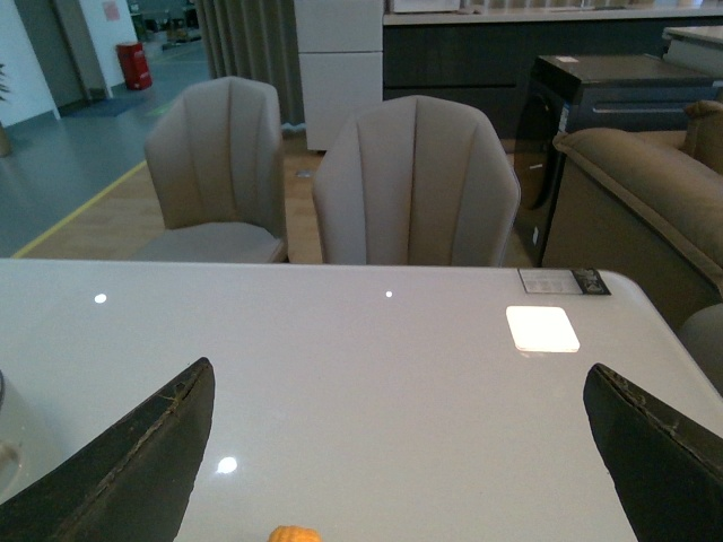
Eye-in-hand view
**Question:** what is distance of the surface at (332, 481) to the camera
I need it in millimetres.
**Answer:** 465mm

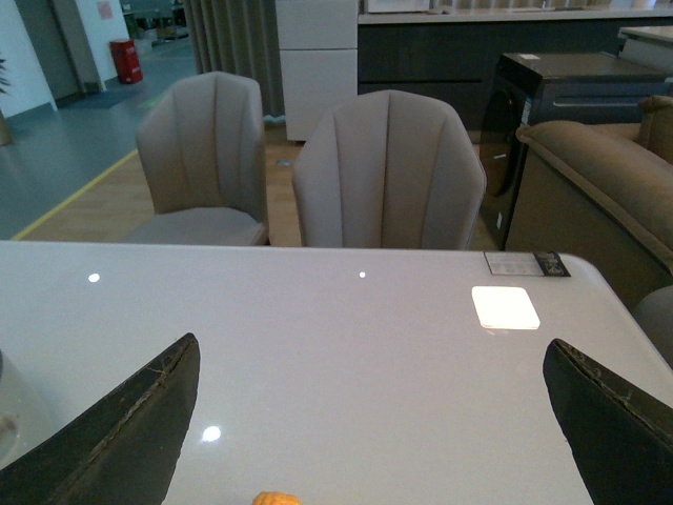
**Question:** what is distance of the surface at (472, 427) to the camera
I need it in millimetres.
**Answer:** 485mm

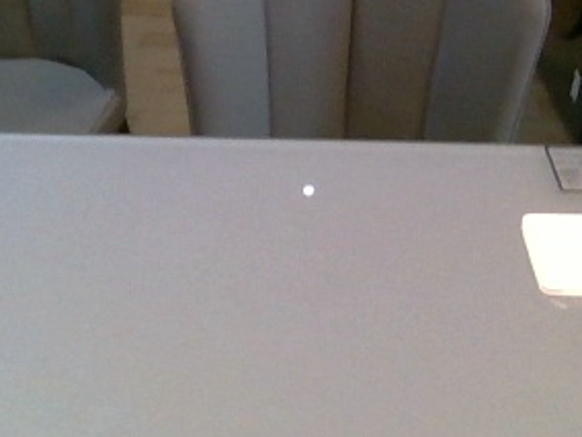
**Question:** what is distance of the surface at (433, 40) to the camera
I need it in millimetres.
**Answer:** 1001mm

